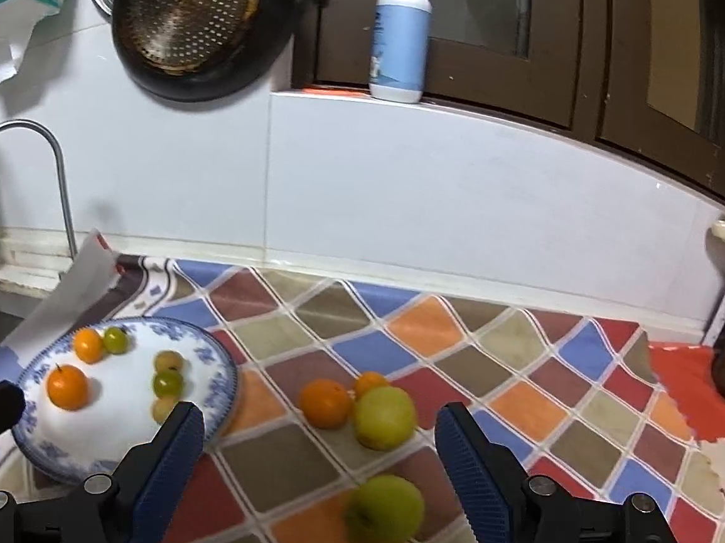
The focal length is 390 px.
Q: Can you estimate how wide the yellow-green apple @ x=385, y=416 actually is? A rough figure will do. Don't use digits.
A: forty-eight millimetres
Q: i need the depth for the green apple @ x=385, y=512
A rough figure will do. Don't use digits.
A: one hundred ninety-nine millimetres
Q: Find the depth of the yellow-green apple @ x=385, y=416. A rough figure will do. Don't use digits.
A: two hundred seventy-one millimetres
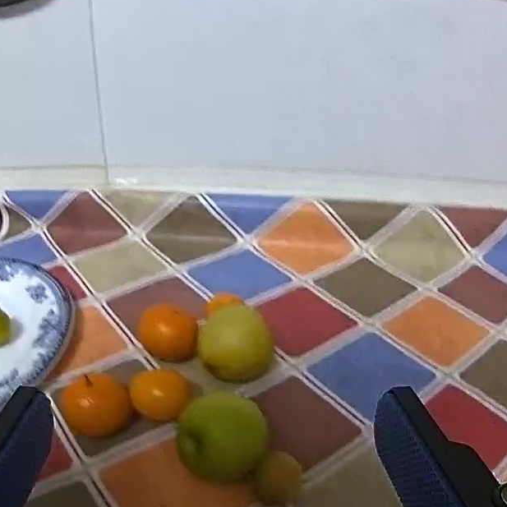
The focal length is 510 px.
Q: i need the depth for the green apple @ x=223, y=436
A rough figure will do. Don't use digits.
A: two hundred forty millimetres
Q: Find the depth of the yellow-green apple @ x=236, y=342. A rough figure will do. Don't use digits.
A: three hundred nine millimetres
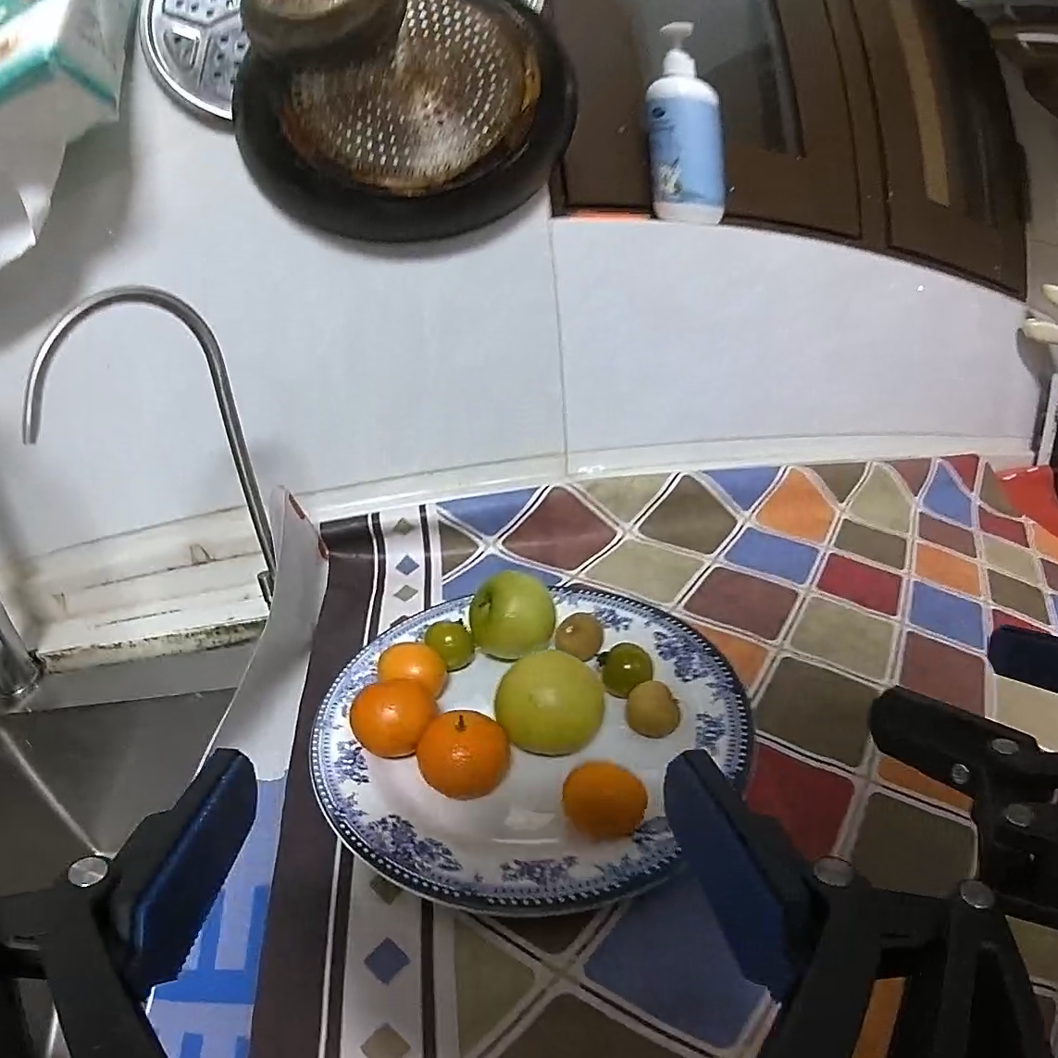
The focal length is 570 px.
Q: i need the depth for the orange
A rough figure will do. Don't use digits.
A: two hundred thirty-two millimetres
Q: Find the depth of the blue-patterned plate. A rough figure will do. Don't use digits.
A: two hundred seventy-two millimetres
